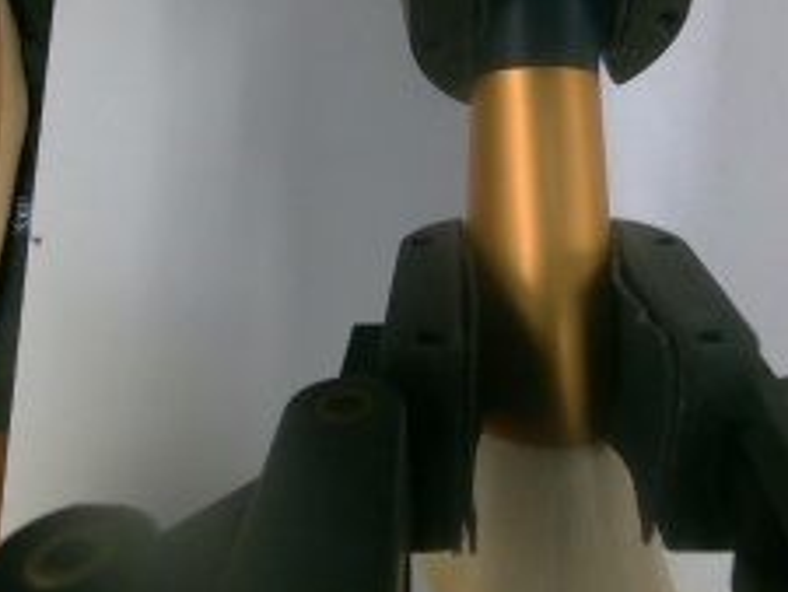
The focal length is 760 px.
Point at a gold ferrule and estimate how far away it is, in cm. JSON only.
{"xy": [537, 176], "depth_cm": 8.3}
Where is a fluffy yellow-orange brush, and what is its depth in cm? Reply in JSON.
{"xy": [558, 590], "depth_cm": 7.8}
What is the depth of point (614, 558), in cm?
7.9
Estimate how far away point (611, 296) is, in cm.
8.4
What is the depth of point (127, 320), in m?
0.179
